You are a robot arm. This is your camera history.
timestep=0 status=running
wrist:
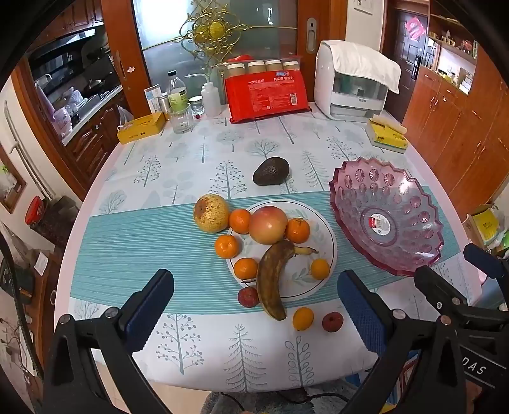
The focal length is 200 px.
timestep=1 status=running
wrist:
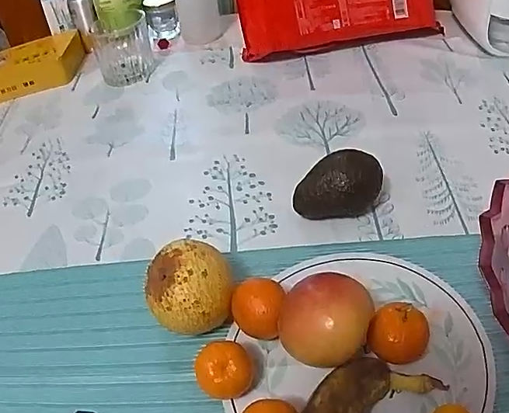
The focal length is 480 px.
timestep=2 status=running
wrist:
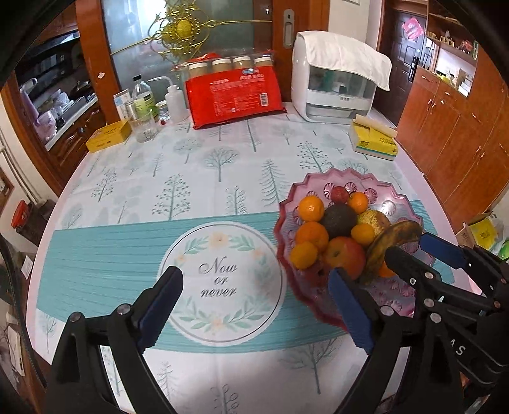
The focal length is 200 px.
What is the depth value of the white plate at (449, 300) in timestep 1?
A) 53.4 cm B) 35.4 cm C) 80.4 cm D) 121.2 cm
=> B) 35.4 cm
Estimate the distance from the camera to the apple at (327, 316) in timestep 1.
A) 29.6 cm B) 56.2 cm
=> A) 29.6 cm
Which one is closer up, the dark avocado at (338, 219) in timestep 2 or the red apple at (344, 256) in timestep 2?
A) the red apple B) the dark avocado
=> A) the red apple
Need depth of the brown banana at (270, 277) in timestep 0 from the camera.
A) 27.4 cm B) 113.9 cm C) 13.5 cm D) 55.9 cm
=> A) 27.4 cm
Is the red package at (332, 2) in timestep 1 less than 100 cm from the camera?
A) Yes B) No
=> A) Yes
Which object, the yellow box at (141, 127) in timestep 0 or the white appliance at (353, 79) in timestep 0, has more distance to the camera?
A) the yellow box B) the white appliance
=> A) the yellow box
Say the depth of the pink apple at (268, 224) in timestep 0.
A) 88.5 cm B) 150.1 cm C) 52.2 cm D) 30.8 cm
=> D) 30.8 cm
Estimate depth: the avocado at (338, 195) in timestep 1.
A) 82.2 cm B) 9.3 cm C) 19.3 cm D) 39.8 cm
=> D) 39.8 cm
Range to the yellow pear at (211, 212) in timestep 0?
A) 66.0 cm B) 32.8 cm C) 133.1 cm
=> B) 32.8 cm
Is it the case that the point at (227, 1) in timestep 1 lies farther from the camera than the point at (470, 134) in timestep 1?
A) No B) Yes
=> B) Yes
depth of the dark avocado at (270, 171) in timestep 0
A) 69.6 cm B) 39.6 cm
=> B) 39.6 cm
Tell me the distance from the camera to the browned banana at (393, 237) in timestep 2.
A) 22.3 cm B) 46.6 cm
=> A) 22.3 cm
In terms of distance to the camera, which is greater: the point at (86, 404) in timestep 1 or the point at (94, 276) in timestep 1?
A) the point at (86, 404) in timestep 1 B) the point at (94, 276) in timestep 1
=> B) the point at (94, 276) in timestep 1
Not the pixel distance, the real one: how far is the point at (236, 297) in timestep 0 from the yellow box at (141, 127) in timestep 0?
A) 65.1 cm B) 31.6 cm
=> A) 65.1 cm
